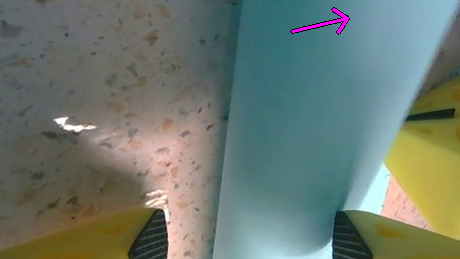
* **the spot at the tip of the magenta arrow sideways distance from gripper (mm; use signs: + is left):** -17
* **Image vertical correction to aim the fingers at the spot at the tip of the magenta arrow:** up
